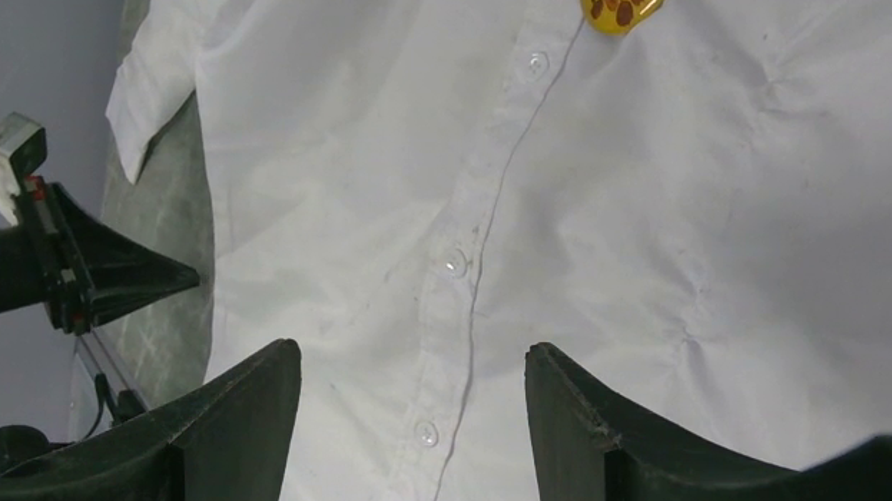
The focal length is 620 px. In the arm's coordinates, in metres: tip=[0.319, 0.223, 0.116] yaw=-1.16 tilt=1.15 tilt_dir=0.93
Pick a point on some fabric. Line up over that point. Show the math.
Fabric: at (705, 199)
Where the gripper would land: (633, 339)
Error right in the image ≈ 0.025 m
Error up in the image ≈ 0.046 m
Image right, in the arm's axes = (cos(yaw), sin(yaw)) = (cos(-1.16), sin(-1.16)) = (0.399, -0.917)
Image up, in the arm's axes = (-sin(yaw), cos(yaw)) = (0.917, 0.399)
Move = error right * image right + error up * image up = 0.025 * (0.399, -0.917) + 0.046 * (0.917, 0.399) = (0.052, -0.005) m
Target = tip + move = (0.319, 0.223) + (0.052, -0.005) = (0.371, 0.218) m
Distance to move = sqrt(0.052^2 + (-0.005)^2) = 0.052 m
Lined up before moving (within 0.02 m)? 0.052 >= 0.02, so no
